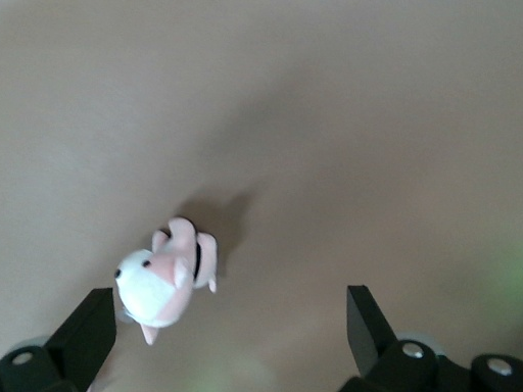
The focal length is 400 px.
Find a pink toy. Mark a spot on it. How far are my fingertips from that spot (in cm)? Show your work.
Where the fingertips would meet: at (230, 292), depth ≈ 16.4 cm
Pink toy: at (157, 280), depth ≈ 54.7 cm
Ahead = object depth - fingertip depth = 54.7 - 16.4 = 38.3 cm
Right of the fingertips ≈ -12.7 cm
Down from the fingertips ≈ 12.3 cm
Total distance = √(ahead² + right² + down²) = √(38.3² + (-12.7)² + 12.3²) = 42.2 cm
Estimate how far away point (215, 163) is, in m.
0.621
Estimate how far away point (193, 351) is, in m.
0.806
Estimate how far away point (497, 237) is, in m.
0.633
